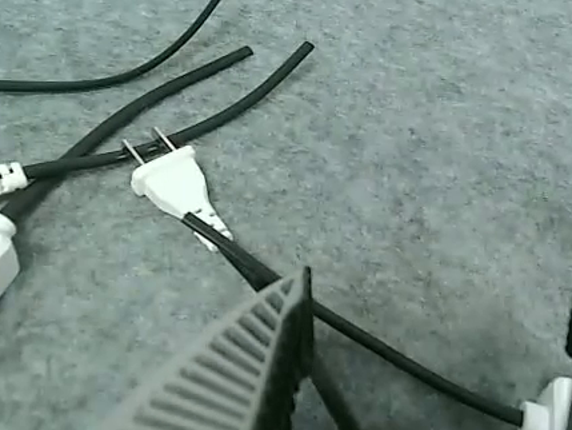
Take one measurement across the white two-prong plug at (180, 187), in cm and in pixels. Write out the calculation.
Real size ~ 1.7 cm
Edges: (150, 201), (204, 177)
Size in pixels = sqrt((204 - 150)**2 + (201 - 177)**2) = 59 px
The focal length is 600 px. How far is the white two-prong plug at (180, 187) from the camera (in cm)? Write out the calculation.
Depth = focal length * real size / size in pixels = 600 * 1.7 / 59 = 17.3 cm
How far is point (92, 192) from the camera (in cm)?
18.4
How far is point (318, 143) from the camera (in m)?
0.218
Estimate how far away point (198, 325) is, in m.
0.170
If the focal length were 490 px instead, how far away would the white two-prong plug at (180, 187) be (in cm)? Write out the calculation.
Depth = focal length * real size / size in pixels = 490 * 1.7 / 59 = 14.1 cm
